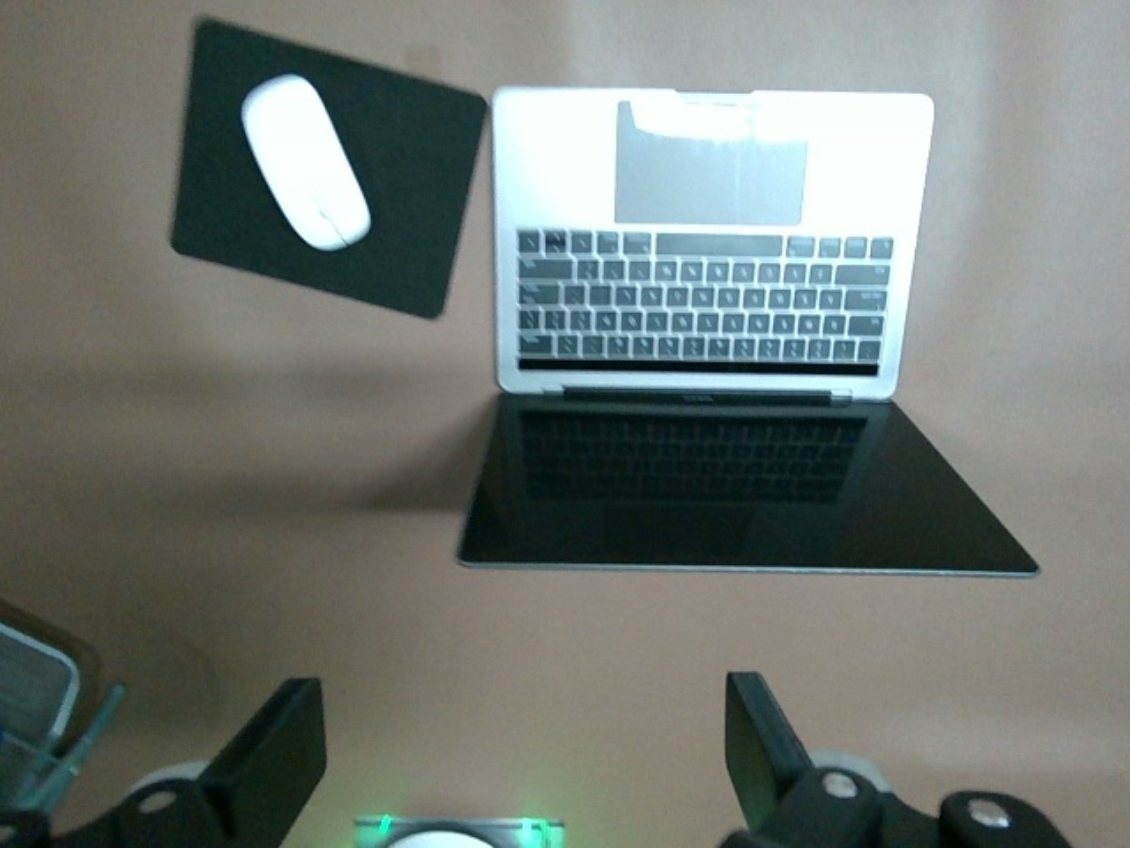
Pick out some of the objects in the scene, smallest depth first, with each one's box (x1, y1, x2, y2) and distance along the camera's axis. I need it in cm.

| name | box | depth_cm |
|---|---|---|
| white computer mouse | [242, 74, 371, 251] | 46.2 |
| black mouse pad | [171, 19, 486, 318] | 48.1 |
| silver laptop | [493, 87, 934, 401] | 49.2 |

